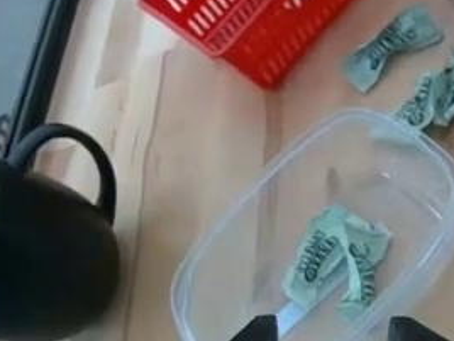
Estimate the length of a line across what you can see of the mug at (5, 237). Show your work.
Real size ≈ 10.0 cm
Edge pixels: (5, 162), (5, 340)
Size in the image = 340 - 162 = 178 px
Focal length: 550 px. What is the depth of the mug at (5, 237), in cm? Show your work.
Depth = focal length · real size / size in the image = 550 · 10.0 / 178 = 30.9 cm
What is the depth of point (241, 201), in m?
0.342
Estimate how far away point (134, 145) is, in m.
0.413
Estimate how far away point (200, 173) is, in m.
0.368
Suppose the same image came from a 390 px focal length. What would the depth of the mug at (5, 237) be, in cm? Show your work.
Depth = focal length · real size / size in the image = 390 · 10.0 / 178 = 21.9 cm
